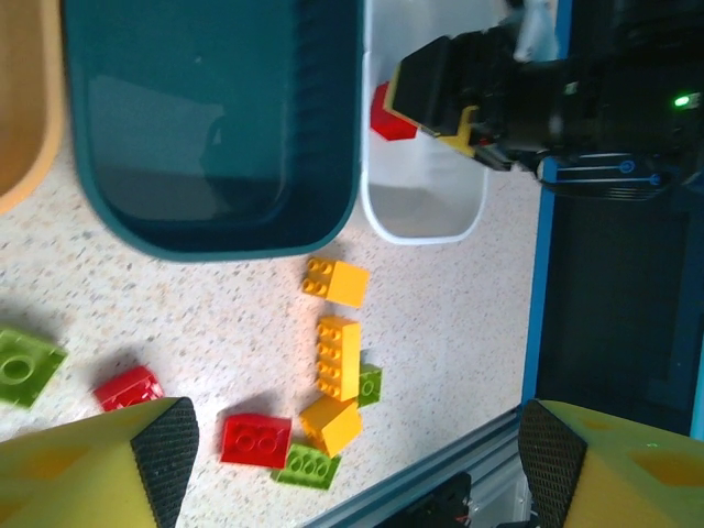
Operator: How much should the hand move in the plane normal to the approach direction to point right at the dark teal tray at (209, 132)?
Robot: left 9.9 centimetres; up 2.2 centimetres
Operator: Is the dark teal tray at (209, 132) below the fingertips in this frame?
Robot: no
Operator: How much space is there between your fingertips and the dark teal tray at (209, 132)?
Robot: 24.1 centimetres
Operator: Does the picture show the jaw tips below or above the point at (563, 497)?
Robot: above
